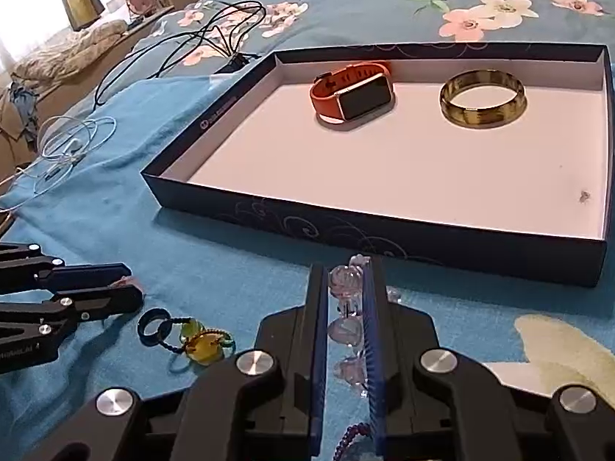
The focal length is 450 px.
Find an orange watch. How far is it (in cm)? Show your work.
Location: (357, 90)
Edges: (313, 106), (390, 77)
Span in the image = √((390 − 313)² + (106 − 77)²) = 82 px
Actual span ≈ 6.3 cm
Distance = focal length × actual span ÷ span in the image = 450 × 6.3 ÷ 82 = 34.6 cm
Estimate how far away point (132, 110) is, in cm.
51.3
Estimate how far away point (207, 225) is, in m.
0.294
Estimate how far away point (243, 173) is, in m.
0.331
